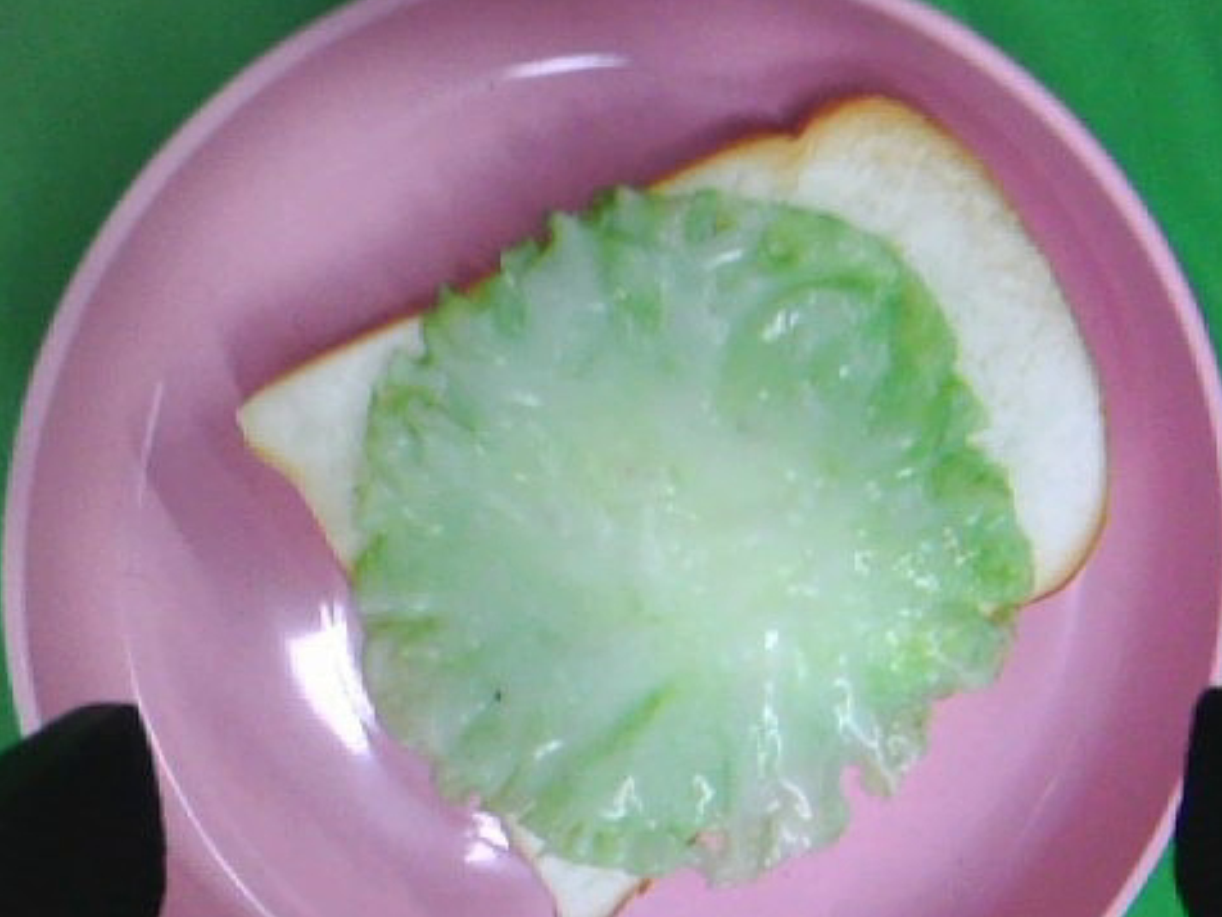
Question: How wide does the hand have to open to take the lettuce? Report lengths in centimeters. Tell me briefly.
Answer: The width across the lettuce works out to 11.3 centimetres.

